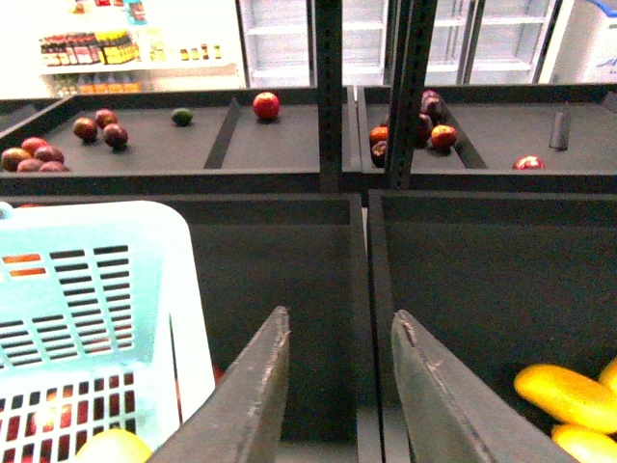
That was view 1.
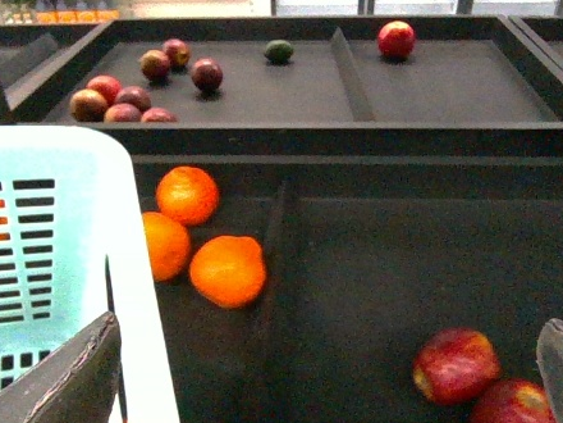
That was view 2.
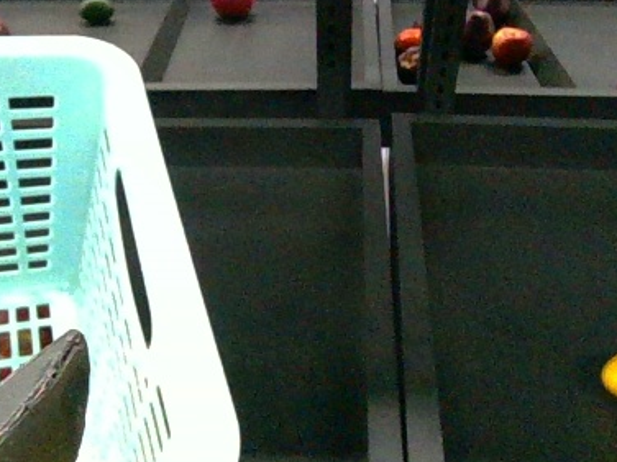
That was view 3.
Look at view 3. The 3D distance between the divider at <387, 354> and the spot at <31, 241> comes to 30 cm.
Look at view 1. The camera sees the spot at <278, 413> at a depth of 9 cm.
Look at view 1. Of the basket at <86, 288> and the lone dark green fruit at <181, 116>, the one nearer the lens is the basket.
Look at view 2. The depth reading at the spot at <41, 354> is 41 cm.
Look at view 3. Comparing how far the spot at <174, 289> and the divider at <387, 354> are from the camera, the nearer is the spot at <174, 289>.
